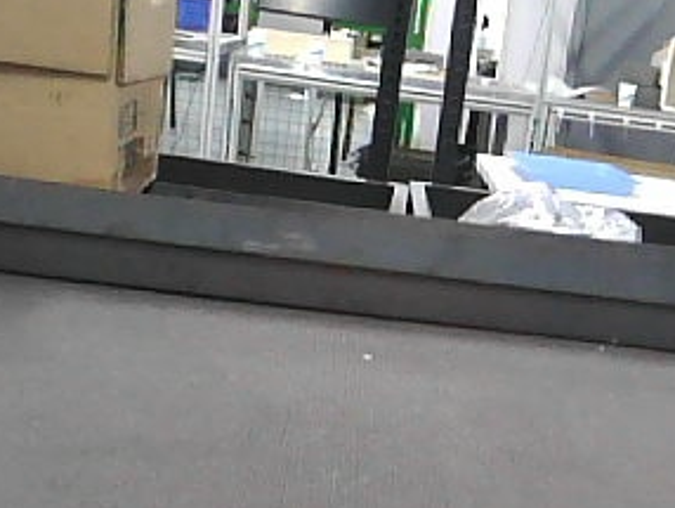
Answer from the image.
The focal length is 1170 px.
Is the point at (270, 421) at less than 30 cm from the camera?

No.

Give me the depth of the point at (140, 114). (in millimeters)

Around 1019 mm.

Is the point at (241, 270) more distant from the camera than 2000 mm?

No.

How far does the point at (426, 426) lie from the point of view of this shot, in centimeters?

Around 69 cm.

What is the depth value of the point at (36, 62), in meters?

Around 0.91 m.

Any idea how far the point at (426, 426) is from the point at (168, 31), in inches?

Around 21 in.

